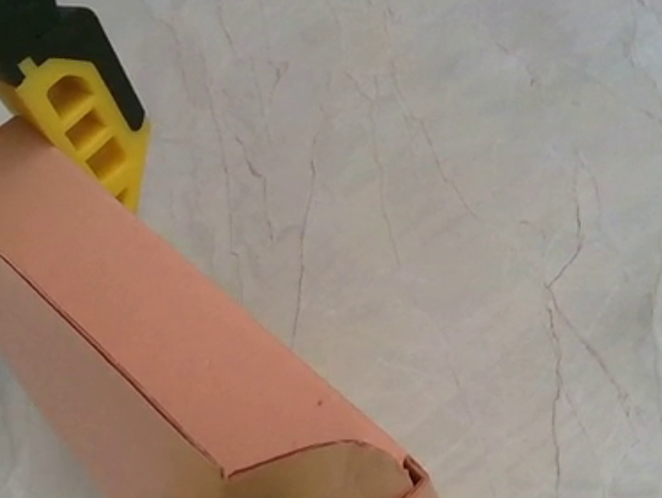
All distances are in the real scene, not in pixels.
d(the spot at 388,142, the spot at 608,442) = 12.8 centimeters
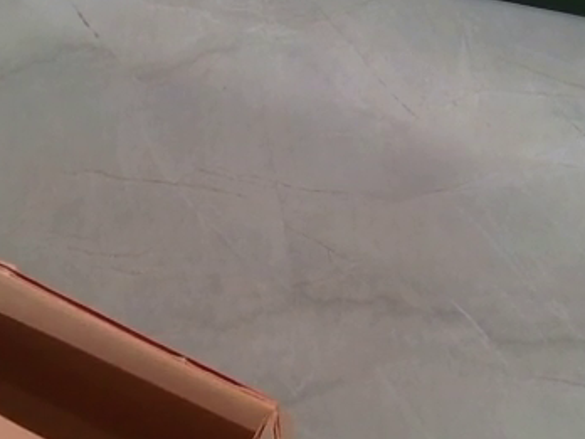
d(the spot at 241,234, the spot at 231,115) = 5.0 centimeters
